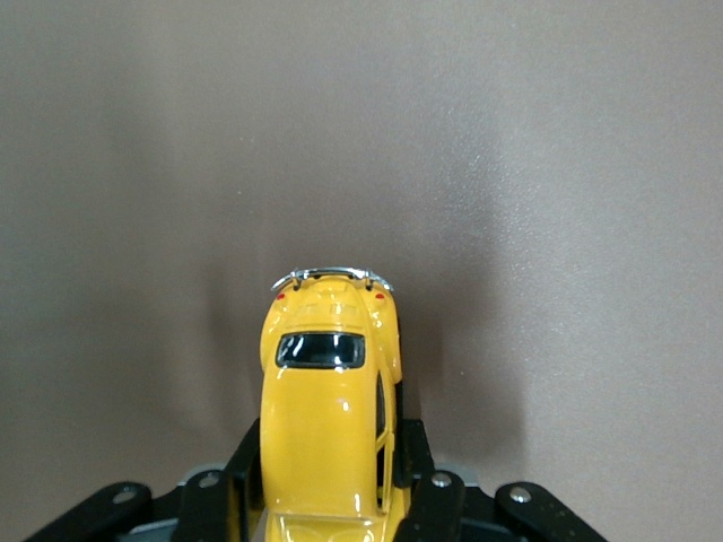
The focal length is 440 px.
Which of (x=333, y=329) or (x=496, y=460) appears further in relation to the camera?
(x=496, y=460)

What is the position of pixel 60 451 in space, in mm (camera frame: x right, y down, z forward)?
(-121, 70, 172)

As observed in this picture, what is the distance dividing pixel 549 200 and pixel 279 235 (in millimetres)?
92

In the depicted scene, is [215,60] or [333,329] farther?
[215,60]

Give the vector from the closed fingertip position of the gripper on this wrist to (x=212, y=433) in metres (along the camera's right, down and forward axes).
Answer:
(-0.047, -0.003, 0.000)

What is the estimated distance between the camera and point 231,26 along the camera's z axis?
15.0 centimetres

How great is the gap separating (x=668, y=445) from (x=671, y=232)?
0.071 meters

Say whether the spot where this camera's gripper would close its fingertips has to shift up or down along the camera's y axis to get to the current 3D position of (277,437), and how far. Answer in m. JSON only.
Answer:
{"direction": "up", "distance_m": 0.019}

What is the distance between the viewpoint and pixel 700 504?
0.145 m

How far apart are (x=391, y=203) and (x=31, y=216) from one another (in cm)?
13.7

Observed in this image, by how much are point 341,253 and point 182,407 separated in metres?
0.085

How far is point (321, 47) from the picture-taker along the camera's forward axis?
0.483ft

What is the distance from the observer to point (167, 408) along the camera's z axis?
0.166 meters

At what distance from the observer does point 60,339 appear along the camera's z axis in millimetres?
169

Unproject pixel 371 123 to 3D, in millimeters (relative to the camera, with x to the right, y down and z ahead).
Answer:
(2, -52, 148)

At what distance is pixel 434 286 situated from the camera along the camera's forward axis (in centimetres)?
15.0

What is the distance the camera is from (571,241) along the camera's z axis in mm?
144

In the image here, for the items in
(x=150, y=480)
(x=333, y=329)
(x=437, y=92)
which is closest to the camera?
(x=333, y=329)

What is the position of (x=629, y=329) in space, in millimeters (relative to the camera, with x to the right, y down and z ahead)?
(88, 18, 144)

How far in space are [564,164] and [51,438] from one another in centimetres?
21.7

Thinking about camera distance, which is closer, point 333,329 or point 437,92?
point 333,329

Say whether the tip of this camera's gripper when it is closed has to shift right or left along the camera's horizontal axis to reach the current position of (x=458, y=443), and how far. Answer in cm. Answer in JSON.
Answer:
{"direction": "right", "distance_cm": 4.3}

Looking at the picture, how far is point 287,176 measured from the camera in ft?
0.502

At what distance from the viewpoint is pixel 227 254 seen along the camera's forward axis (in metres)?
0.158

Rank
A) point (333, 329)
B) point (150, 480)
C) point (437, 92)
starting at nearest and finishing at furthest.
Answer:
point (333, 329) < point (437, 92) < point (150, 480)

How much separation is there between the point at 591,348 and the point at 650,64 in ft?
0.301

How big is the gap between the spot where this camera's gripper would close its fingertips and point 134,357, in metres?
0.084
